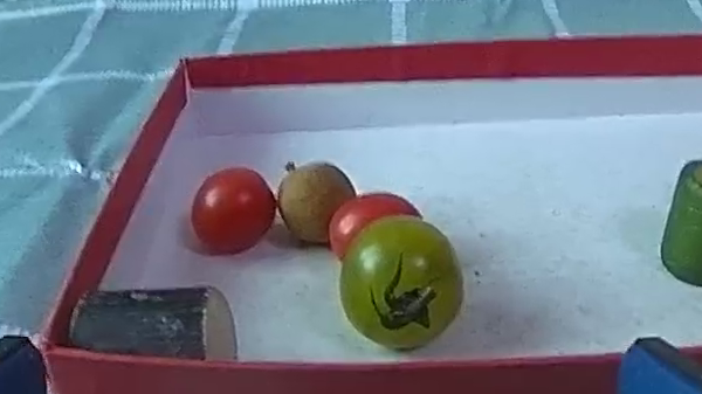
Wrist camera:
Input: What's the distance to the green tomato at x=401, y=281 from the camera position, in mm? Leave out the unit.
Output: 219
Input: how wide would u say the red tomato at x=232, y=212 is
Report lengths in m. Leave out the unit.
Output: 0.027
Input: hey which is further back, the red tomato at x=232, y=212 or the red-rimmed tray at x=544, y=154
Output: red-rimmed tray
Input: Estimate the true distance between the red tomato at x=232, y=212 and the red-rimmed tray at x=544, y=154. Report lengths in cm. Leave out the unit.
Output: 12.8
